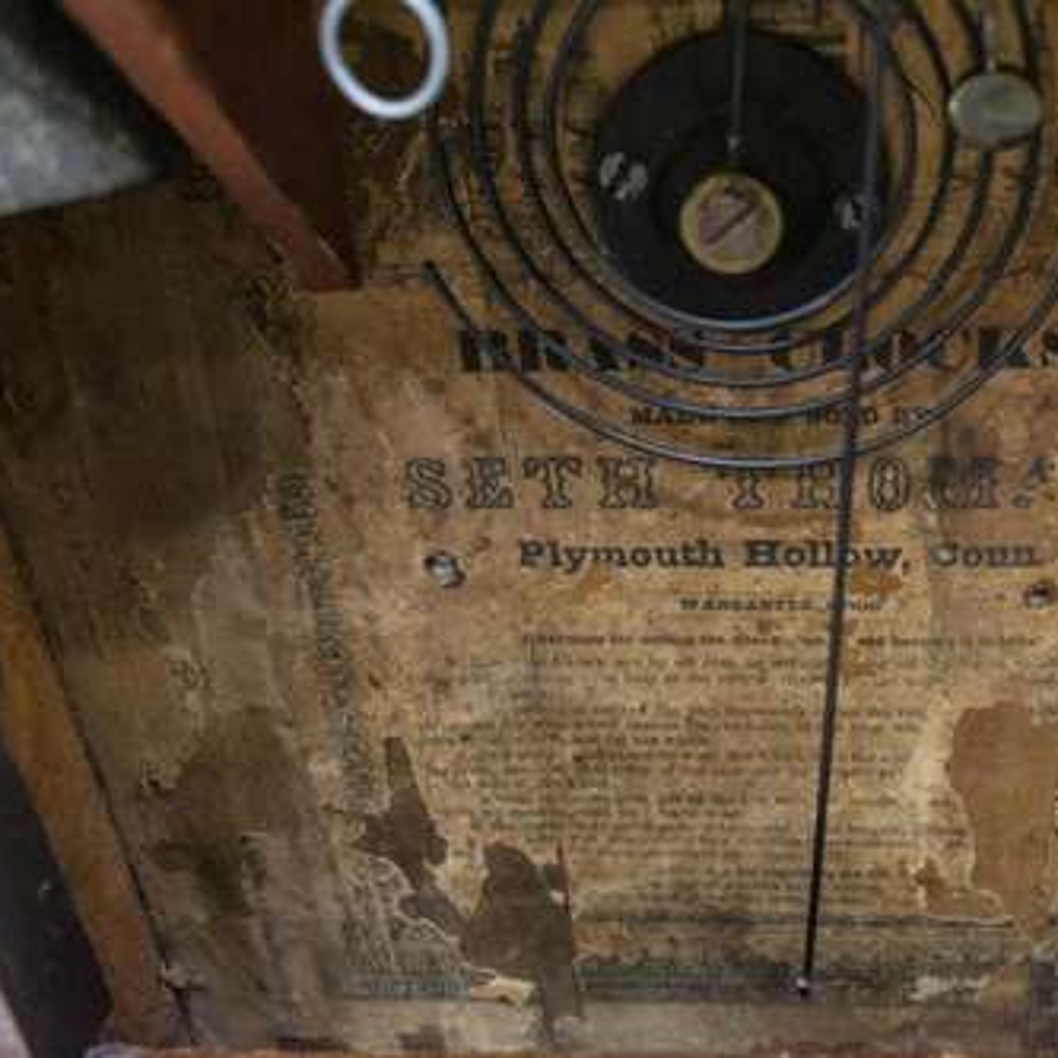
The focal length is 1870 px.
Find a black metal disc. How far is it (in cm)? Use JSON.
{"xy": [725, 198], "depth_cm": 38.7}
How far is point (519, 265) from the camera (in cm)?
42.4
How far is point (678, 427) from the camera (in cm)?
44.5
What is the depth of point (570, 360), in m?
0.428
